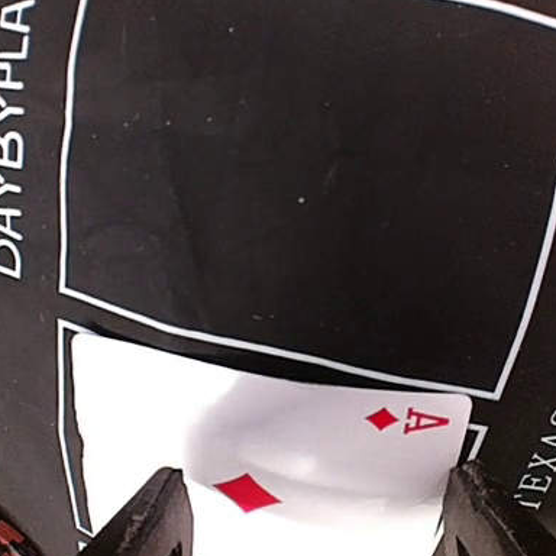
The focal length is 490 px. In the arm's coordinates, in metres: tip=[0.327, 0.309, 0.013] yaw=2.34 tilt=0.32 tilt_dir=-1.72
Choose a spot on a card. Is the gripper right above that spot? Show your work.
Card: pixel (316, 482)
Where the gripper would land: (320, 480)
Gap right in the picture ≈ -0.001 m
Gap up in the picture ≈ -0.001 m
Picture right, in the arm's axes = (cos(yaw), sin(yaw)) = (cos(2.34), sin(2.34)) = (-0.696, 0.718)
Picture up, in the arm's axes = (-sin(yaw), cos(yaw)) = (-0.718, -0.696)
Move = gap right × picture right + gap up × picture up = -0.001 × (-0.696, 0.718) + (-0.001) × (-0.718, -0.696) = (0.001, 0.000) m
Target = tip + move = (0.327, 0.309) + (0.001, 0.000) = (0.328, 0.309) m
Distance to move = √(0.001² + 0.000²) = 0.001 m
Lined up (within 0.02 m)? 0.001 < 0.02, so yes
